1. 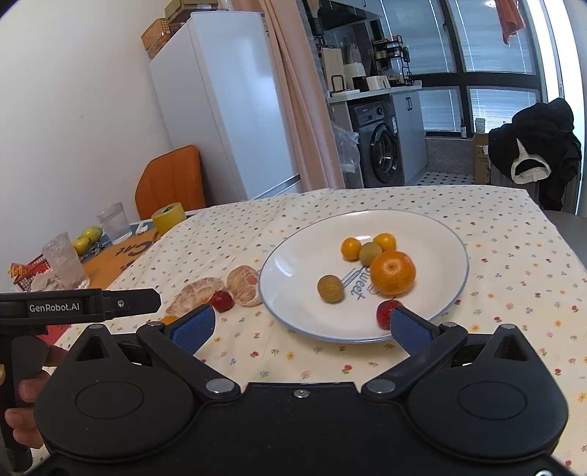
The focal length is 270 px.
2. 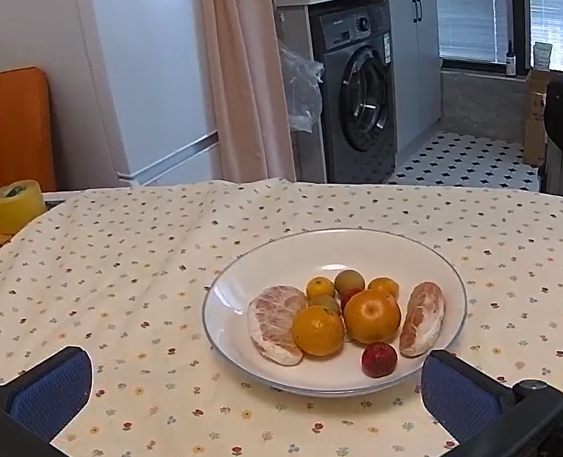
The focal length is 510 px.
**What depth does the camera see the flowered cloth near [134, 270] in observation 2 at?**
0.538 m

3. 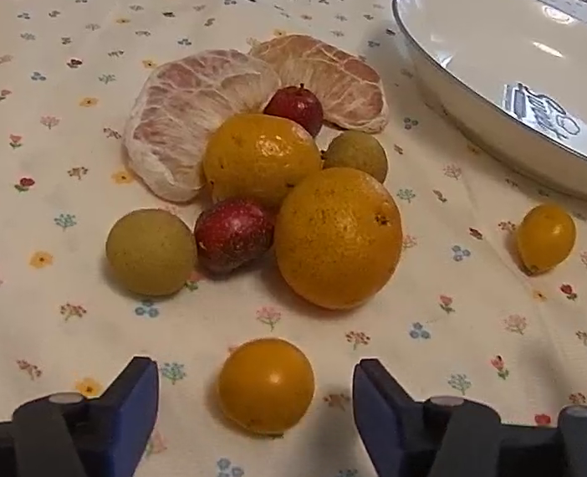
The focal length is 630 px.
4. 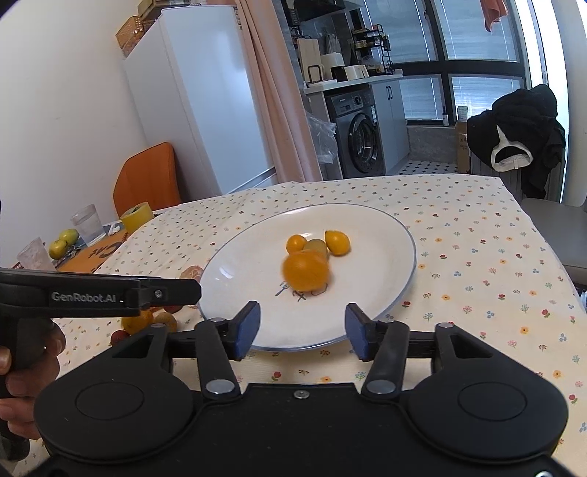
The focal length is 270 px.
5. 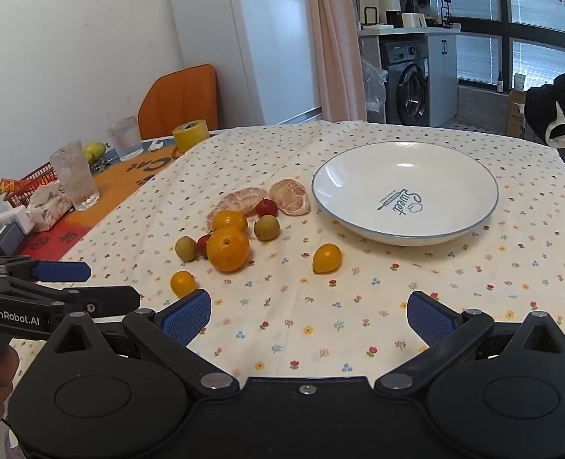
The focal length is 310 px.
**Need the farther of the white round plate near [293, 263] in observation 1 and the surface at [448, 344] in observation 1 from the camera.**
the white round plate near [293, 263] in observation 1

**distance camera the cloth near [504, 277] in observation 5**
0.218 m

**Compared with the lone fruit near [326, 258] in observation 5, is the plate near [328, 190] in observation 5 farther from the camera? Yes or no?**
yes

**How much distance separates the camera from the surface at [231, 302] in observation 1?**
0.303 m

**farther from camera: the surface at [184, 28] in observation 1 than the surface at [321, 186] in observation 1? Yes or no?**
no

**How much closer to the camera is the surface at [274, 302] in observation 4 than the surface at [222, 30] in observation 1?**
0.579 m

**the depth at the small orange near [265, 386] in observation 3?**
0.156 m

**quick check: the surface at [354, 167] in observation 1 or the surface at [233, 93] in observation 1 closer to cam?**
the surface at [233, 93] in observation 1

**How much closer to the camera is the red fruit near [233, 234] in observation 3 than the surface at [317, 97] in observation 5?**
1.073 m

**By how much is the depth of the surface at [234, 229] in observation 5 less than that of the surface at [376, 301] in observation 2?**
0.084 m

